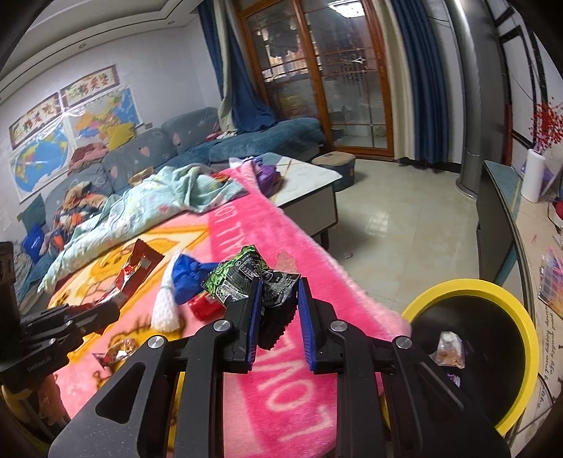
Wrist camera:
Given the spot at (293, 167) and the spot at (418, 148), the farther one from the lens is the spot at (418, 148).
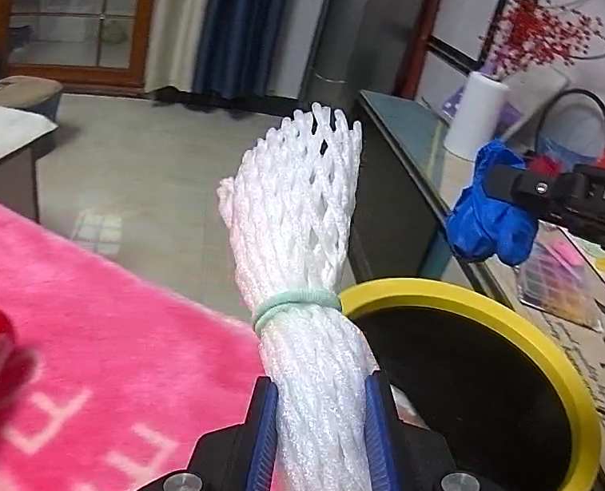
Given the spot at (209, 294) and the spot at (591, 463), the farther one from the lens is the spot at (209, 294).
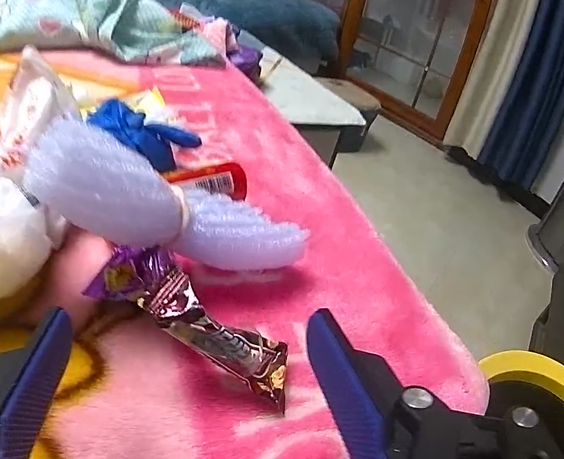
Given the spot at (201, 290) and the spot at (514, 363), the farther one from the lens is the spot at (514, 363).
